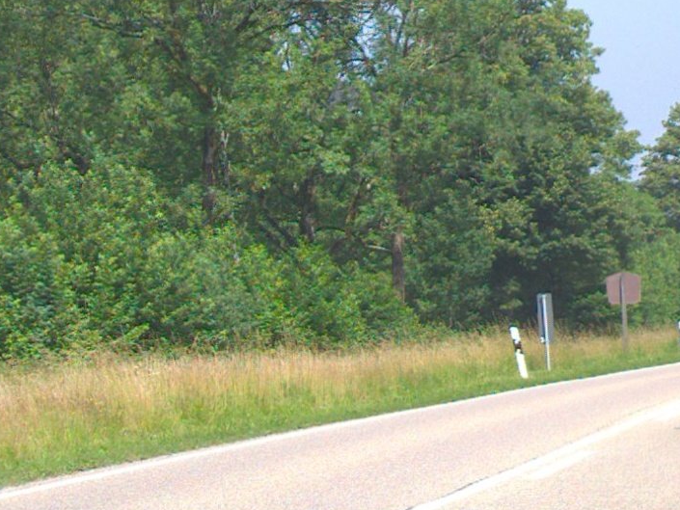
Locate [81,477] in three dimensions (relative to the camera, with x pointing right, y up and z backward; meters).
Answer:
(-2.10, -1.80, -26.85)

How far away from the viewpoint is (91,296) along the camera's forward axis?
71222 millimetres

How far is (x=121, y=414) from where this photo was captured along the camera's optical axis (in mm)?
31975

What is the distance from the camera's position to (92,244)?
7443cm

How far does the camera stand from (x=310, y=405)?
40.8m

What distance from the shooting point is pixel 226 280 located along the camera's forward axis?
74596mm

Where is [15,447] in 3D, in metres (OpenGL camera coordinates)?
(-2.84, -1.68, -28.90)

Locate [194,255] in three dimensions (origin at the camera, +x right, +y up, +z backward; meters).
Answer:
(-3.26, 0.01, -74.22)

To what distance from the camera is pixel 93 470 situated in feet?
91.2

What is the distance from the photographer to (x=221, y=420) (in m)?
36.2

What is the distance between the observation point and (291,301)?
7873cm

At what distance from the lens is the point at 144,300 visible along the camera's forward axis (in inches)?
2915
